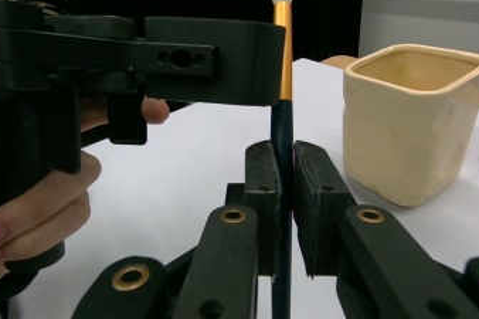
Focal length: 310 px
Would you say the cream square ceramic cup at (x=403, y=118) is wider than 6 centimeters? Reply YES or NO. YES
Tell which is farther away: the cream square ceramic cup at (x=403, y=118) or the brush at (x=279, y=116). cream square ceramic cup
